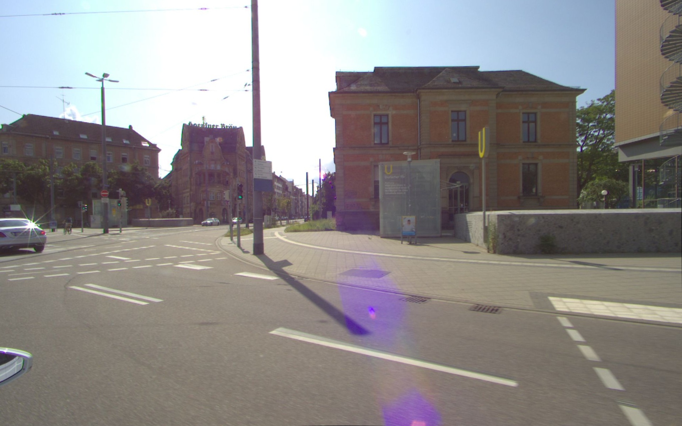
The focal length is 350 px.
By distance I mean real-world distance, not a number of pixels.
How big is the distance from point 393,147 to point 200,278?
22.4 metres

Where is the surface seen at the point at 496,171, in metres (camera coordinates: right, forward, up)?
(12.44, 28.00, 3.73)

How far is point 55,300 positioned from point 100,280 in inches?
83.5

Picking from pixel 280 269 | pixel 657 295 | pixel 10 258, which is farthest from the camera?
pixel 10 258

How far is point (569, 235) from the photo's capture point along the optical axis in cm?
1169

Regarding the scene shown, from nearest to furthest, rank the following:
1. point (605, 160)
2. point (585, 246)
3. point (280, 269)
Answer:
point (280, 269) < point (585, 246) < point (605, 160)

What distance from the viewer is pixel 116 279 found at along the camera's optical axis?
28.3 feet

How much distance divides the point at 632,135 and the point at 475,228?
94.6 feet

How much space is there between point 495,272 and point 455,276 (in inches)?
48.0

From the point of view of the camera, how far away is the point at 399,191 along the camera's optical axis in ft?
65.3

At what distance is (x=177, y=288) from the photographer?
7679 millimetres

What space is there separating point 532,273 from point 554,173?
24.2 meters

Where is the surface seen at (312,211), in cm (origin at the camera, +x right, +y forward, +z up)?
(-636, 7734, 163)

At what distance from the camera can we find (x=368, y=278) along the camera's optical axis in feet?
29.6

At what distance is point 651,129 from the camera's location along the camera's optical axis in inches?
1208

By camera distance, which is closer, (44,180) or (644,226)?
(644,226)

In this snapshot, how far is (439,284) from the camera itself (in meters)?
8.06

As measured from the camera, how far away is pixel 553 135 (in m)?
28.8

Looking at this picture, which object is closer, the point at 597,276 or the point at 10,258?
the point at 597,276

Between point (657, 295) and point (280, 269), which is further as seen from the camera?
point (280, 269)

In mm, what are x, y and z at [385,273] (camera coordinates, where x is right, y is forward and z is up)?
(1207, 9502, -1419)

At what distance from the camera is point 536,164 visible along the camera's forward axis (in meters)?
29.0

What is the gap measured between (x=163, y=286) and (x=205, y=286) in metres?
0.94
